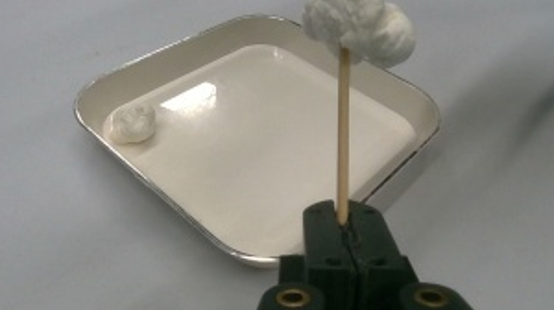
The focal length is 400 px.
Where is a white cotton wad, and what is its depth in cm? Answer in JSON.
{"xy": [135, 117], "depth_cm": 19.5}
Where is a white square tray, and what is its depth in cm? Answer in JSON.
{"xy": [235, 159], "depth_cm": 20.5}
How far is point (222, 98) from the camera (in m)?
0.233
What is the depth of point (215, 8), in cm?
30.2
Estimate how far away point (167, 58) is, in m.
0.231
